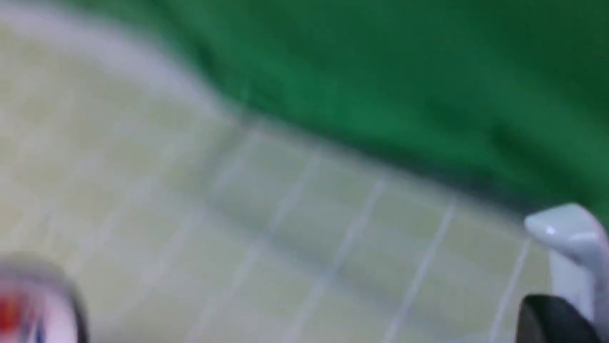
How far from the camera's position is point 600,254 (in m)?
0.102

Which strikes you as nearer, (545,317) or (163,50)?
(545,317)

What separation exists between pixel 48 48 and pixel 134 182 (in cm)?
12.2

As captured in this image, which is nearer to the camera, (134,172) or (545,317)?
(545,317)

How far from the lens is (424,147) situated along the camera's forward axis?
33.7cm

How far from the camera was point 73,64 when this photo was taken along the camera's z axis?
0.397m

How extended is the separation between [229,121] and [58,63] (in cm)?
12.1

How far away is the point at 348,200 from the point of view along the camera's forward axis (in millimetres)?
324

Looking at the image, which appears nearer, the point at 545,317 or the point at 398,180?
the point at 545,317

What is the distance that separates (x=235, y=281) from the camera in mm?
309

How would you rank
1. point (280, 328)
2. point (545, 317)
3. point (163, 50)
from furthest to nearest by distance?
point (163, 50), point (280, 328), point (545, 317)

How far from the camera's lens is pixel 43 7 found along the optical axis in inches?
17.20

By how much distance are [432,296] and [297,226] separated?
74 millimetres

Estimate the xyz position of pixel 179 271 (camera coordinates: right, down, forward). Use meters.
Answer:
(-0.060, 0.048, 0.315)

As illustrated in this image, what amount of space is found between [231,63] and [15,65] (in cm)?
13.2

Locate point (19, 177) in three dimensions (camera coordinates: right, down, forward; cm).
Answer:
(-15.4, 0.3, 35.9)

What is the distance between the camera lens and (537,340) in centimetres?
10.7

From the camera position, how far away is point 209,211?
0.331 m

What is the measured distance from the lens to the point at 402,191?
324mm

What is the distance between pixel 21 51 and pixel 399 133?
0.795 feet

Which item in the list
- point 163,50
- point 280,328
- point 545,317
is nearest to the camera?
point 545,317

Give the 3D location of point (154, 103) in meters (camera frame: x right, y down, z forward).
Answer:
(-0.085, -0.038, 0.373)

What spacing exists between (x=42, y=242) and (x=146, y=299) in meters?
0.068
